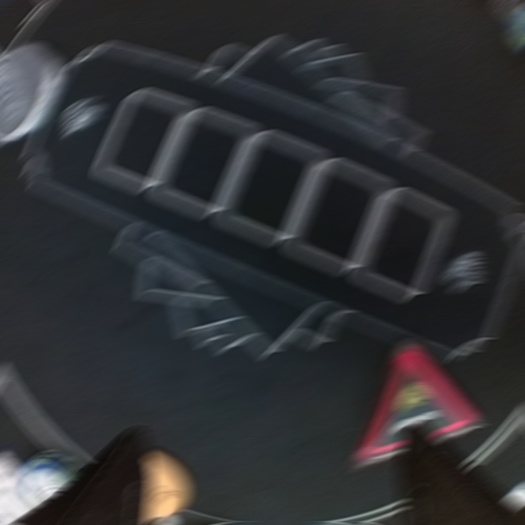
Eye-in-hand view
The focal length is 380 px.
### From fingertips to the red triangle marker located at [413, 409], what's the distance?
4.4 inches

